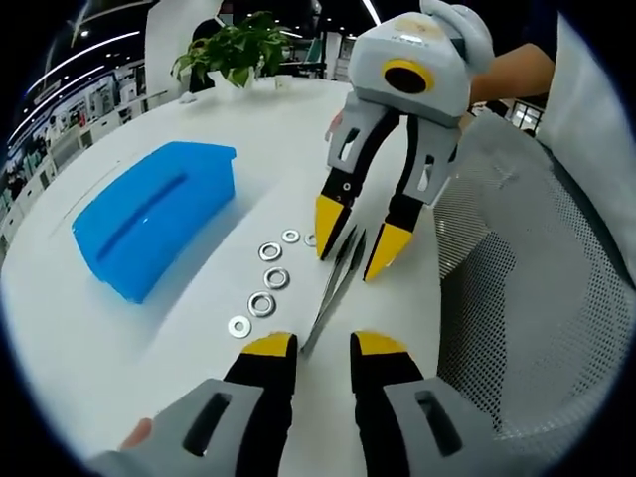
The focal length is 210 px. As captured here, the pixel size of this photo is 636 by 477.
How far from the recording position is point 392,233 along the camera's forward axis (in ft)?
0.446

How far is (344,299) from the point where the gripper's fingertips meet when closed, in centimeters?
3.7

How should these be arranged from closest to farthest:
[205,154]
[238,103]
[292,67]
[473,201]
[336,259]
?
[336,259] → [205,154] → [473,201] → [238,103] → [292,67]

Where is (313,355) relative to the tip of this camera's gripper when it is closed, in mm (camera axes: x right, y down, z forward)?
(-9, 13, 2)

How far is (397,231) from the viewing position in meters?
0.135

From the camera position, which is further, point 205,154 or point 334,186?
point 205,154

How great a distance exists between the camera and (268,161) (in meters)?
0.269

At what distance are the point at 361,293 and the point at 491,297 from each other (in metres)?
0.125

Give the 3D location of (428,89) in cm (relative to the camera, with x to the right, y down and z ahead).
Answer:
(5.7, -8.0, 7.9)

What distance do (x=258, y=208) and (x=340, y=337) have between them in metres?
0.142

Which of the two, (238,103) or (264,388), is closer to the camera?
(264,388)

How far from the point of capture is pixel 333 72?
4594 mm

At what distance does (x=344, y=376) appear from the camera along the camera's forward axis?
110 mm

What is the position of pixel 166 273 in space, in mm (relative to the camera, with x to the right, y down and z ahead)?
(-129, 27, 138)

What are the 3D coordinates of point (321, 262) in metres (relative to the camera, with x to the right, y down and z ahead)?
(0.000, 0.018, 0.166)

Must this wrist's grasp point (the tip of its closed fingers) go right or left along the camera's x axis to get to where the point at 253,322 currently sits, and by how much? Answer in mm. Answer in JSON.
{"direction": "left", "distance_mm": 49}

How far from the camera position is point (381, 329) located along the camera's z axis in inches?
5.24

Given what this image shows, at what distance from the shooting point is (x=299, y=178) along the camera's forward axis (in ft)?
0.806

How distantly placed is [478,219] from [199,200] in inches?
12.11

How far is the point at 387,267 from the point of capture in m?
0.169

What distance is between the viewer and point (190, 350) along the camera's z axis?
4.11 inches

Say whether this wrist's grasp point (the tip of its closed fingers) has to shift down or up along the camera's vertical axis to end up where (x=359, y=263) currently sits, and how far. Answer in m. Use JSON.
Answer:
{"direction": "up", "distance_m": 0.040}

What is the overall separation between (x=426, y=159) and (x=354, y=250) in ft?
0.311

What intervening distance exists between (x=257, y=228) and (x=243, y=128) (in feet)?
0.966

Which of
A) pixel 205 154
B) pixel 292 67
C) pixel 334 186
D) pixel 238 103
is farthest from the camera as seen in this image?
pixel 292 67

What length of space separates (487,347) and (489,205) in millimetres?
178
